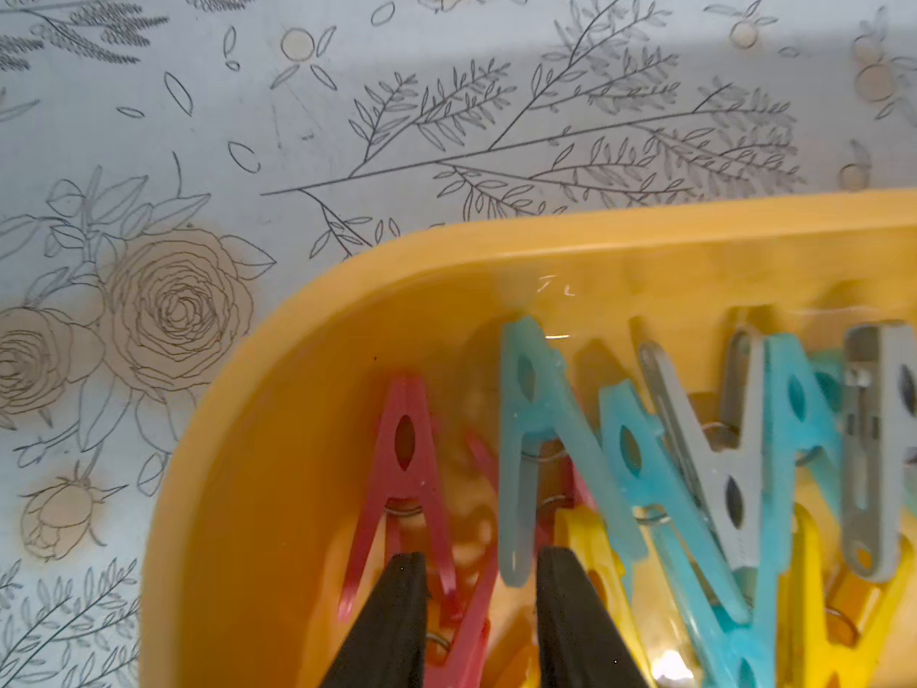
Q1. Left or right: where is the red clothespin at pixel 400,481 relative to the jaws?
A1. Hmm, left.

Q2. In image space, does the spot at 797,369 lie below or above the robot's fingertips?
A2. The spot at 797,369 appears above the robot's fingertips in the photo.

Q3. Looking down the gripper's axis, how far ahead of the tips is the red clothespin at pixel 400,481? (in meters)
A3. 0.023 meters.

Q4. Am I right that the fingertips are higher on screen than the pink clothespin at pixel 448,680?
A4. Yes.

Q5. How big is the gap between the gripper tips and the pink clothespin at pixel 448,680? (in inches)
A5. That's about 1.4 inches.

